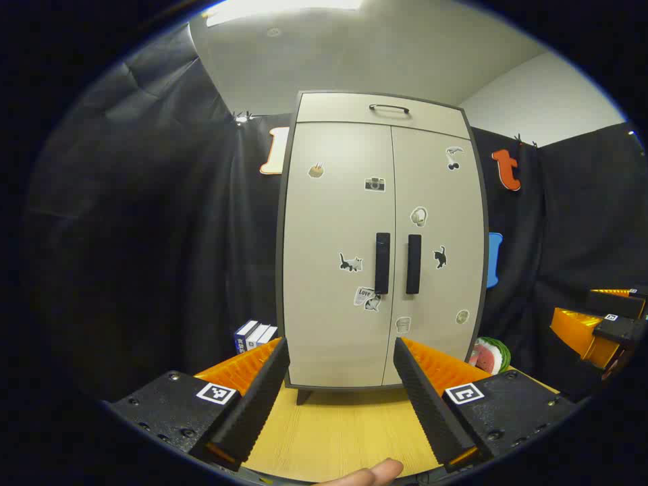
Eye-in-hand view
The z-distance from the camera to the surface at [409, 275] is 0.429 metres.
In this image, the depth of the surface at [165, 285] is roughly 0.541 metres.
The range from the camera to the surface at [249, 386] is 0.081 metres.
The z-distance from the camera to the surface at [178, 235] is 0.623 metres.
